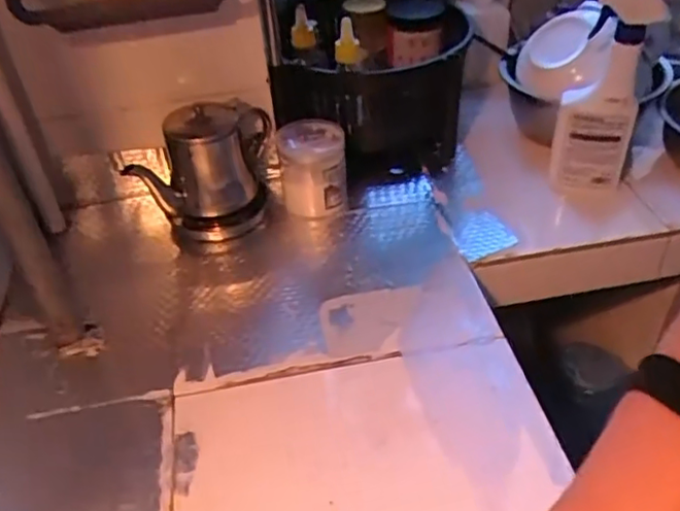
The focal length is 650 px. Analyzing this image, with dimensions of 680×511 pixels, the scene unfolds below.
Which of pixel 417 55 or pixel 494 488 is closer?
pixel 494 488

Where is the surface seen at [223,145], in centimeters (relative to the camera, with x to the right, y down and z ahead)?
(-13.3, -12.5, 74.3)

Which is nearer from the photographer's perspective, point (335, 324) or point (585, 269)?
point (335, 324)

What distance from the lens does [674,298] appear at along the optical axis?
0.917 metres

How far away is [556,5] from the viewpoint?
1.018 meters

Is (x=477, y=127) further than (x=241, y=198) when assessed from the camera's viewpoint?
Yes

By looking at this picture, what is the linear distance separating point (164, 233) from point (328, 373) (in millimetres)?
302

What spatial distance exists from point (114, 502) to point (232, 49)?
20.72 inches

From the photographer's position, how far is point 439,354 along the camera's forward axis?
64.0 cm

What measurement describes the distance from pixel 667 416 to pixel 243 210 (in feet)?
1.910

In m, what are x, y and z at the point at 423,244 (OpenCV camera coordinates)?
(0.101, -0.013, 0.780)

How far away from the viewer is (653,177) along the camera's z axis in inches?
35.60

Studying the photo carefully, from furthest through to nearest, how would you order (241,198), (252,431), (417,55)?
(417,55) > (241,198) > (252,431)

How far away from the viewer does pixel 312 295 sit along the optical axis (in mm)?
707

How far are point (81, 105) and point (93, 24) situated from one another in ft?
0.411

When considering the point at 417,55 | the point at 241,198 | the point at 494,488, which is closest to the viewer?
the point at 494,488

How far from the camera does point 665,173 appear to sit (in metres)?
0.896

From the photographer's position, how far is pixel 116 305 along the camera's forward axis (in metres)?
0.699

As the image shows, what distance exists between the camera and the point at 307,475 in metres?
0.550

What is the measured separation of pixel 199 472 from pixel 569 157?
0.564 metres

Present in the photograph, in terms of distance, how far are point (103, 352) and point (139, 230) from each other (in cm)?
19.6

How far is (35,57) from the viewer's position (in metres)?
0.685

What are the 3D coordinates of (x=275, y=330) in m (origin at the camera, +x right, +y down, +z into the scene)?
(-0.067, 0.078, 0.677)
